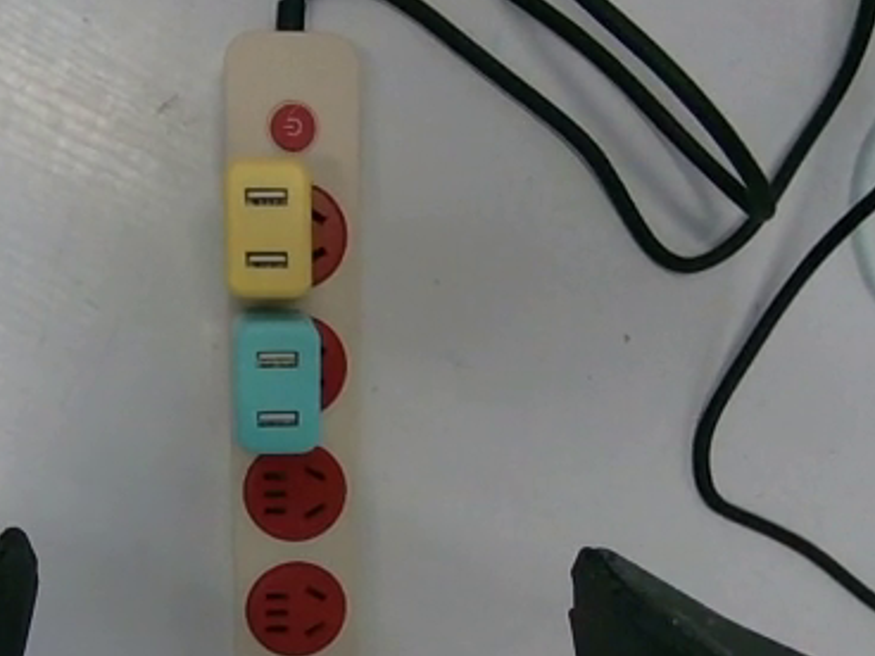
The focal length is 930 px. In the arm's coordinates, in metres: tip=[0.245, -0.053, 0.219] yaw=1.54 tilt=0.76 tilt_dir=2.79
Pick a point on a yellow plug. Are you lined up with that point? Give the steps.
Yellow plug: at (265, 191)
Spot straight below the gripper: (164, 409)
Offset right in the image ≈ 0.022 m
Offset up in the image ≈ 0.073 m
Image right, in the arm's axes = (cos(yaw), sin(yaw)) = (cos(1.54), sin(1.54)) = (0.031, 1.000)
Image up, in the arm's axes = (-sin(yaw), cos(yaw)) = (-1.000, 0.031)
Move = offset right × image right + offset up × image up = 0.022 × (0.031, 1.000) + 0.073 × (-1.000, 0.031) = (-0.072, 0.024) m
Goal = tip + move = (0.245, -0.053) + (-0.072, 0.024) = (0.173, -0.029) m
Distance to move = √((-0.072)² + 0.024²) = 0.076 m
Lined up (within 0.02 m)? 0.076 ≥ 0.02, so no
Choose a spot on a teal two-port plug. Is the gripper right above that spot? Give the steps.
Teal two-port plug: at (277, 374)
Spot straight below the gripper: (164, 409)
Offset right in the image ≈ 0.025 m
Offset up in the image ≈ 0.019 m
Image right, in the arm's axes = (cos(yaw), sin(yaw)) = (cos(1.54), sin(1.54)) = (0.031, 1.000)
Image up, in the arm's axes = (-sin(yaw), cos(yaw)) = (-1.000, 0.031)
Move = offset right × image right + offset up × image up = 0.025 × (0.031, 1.000) + 0.019 × (-1.000, 0.031) = (-0.018, 0.026) m
Goal = tip + move = (0.245, -0.053) + (-0.018, 0.026) = (0.227, -0.027) m
Distance to move = √((-0.018)² + 0.026²) = 0.032 m
Lined up (within 0.02 m)? 0.032 ≥ 0.02, so no
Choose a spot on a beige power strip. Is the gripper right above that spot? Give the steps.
Beige power strip: at (291, 79)
Spot straight below the gripper: (164, 409)
Offset right in the image ≈ 0.040 m
Offset up in the image ≈ 0.114 m
Image right, in the arm's axes = (cos(yaw), sin(yaw)) = (cos(1.54), sin(1.54)) = (0.031, 1.000)
Image up, in the arm's axes = (-sin(yaw), cos(yaw)) = (-1.000, 0.031)
Move = offset right × image right + offset up × image up = 0.040 × (0.031, 1.000) + 0.114 × (-1.000, 0.031) = (-0.113, 0.044) m
Goal = tip + move = (0.245, -0.053) + (-0.113, 0.044) = (0.132, -0.009) m
Distance to move = √((-0.113)² + 0.044²) = 0.121 m
Lined up (within 0.02 m)? 0.121 ≥ 0.02, so no
